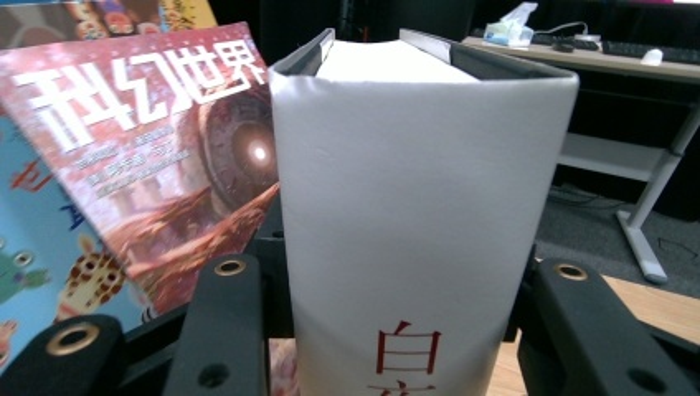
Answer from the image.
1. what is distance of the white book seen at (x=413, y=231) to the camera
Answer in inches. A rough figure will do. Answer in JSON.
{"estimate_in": 2}
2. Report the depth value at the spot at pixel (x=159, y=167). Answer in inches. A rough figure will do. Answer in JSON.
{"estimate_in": 8}
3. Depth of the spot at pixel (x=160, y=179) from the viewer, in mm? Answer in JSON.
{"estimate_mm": 214}
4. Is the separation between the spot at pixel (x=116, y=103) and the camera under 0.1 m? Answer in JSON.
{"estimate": false}
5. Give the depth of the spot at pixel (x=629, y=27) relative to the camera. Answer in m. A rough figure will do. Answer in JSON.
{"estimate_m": 1.43}
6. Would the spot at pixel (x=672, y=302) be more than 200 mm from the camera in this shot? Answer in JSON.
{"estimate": true}
